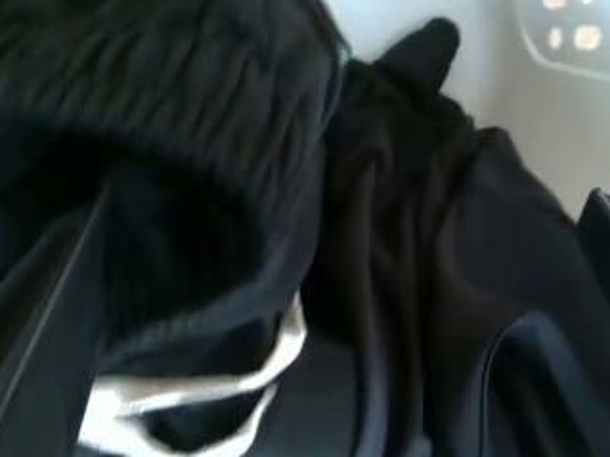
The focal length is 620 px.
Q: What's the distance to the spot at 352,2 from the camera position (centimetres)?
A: 52cm
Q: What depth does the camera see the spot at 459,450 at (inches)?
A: 10in
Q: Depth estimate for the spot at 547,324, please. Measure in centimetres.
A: 28cm
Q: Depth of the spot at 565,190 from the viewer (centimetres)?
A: 44cm
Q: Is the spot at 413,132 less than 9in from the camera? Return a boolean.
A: false
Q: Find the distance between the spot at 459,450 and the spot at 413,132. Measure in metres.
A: 0.24m
